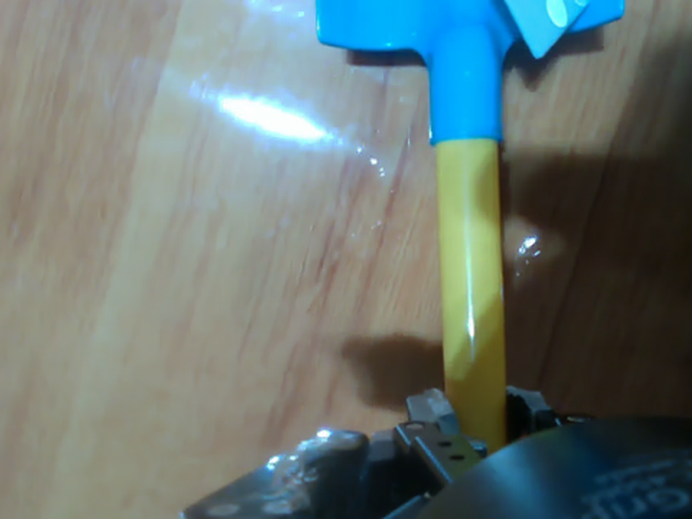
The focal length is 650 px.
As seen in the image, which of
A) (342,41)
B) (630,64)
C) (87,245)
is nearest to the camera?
(342,41)

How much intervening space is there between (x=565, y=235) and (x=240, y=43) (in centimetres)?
15.1

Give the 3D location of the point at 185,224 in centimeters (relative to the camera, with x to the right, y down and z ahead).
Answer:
(-6.7, -1.5, 27.3)

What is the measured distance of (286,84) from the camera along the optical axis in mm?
260

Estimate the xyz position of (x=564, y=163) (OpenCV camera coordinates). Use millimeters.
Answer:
(87, -38, 260)

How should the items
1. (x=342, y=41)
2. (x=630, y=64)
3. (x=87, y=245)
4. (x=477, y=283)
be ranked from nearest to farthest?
1. (x=477, y=283)
2. (x=342, y=41)
3. (x=630, y=64)
4. (x=87, y=245)

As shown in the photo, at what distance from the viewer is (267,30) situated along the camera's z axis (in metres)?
0.257

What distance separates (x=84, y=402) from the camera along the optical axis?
289 millimetres

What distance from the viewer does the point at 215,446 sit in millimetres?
290

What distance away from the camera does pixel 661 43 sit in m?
0.250

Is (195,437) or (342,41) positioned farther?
(195,437)

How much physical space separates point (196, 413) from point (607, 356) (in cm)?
17.8

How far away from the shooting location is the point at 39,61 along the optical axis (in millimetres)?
264

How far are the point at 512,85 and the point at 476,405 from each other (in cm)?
13.6

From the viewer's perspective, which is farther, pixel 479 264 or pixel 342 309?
pixel 342 309

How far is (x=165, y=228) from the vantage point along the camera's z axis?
0.898ft

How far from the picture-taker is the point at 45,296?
11.08 inches

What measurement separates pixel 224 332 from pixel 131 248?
0.170ft

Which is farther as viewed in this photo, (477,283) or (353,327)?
(353,327)

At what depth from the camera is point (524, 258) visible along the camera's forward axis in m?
0.268

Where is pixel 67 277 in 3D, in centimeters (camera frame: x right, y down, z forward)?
(-11.8, 0.8, 27.9)

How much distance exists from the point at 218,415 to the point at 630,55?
8.85 inches

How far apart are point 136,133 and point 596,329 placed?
0.206 metres
